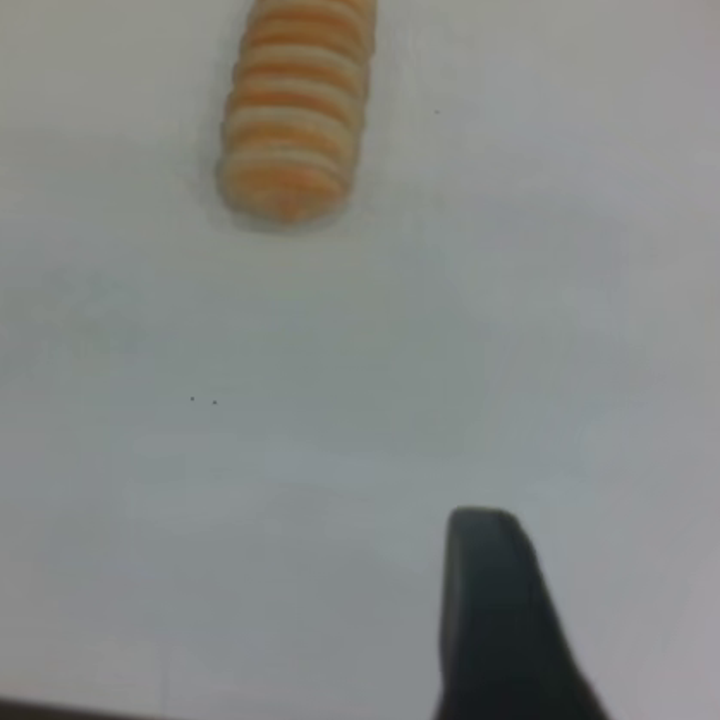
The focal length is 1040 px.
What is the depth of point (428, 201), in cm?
49.1
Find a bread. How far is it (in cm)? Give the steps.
Pixel: (292, 126)
Edges: (235, 75), (365, 98)
Apparent size = √((365 - 235)² + (98 - 75)²) = 132 px
Real size ≈ 6.0 cm
Depth = focal length · real size / apparent size = 1040 · 6.0 / 132 = 47.3 cm
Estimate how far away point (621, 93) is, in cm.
52.4
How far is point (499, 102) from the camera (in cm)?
51.8
